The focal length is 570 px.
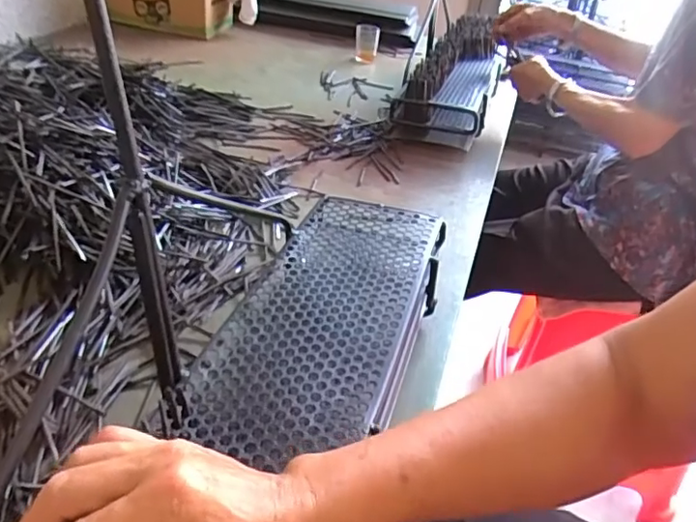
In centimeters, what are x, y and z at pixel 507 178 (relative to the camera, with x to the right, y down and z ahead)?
(32.6, -17.0, 115.0)

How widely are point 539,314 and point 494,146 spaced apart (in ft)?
1.05

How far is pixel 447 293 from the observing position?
26.09 inches

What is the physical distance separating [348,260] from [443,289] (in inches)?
6.25

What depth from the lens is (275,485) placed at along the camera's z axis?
0.29m

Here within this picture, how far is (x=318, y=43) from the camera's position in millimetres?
1422

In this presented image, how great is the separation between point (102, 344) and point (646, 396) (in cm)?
47.0

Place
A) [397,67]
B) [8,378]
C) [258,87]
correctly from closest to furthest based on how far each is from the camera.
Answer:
1. [8,378]
2. [258,87]
3. [397,67]

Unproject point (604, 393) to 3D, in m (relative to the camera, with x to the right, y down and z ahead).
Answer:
(0.143, 0.073, 0.317)

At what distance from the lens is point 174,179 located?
2.519ft

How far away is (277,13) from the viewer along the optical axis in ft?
4.77

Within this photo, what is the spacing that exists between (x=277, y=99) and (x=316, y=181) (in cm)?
35.7

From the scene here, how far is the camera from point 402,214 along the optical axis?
0.63 m

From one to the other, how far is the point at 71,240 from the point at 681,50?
2.564 ft

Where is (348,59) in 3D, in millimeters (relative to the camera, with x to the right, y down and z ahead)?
(2, -502, 1395)

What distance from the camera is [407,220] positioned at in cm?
62.0

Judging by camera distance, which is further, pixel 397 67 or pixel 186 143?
pixel 397 67

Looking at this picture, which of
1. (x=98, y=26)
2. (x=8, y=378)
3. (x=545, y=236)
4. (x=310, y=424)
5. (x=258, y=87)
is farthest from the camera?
(x=258, y=87)

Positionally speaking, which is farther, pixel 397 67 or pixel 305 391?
pixel 397 67

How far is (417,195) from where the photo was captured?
869 millimetres

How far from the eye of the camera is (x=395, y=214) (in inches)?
24.66

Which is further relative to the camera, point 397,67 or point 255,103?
point 397,67

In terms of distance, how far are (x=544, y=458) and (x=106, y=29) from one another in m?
0.32
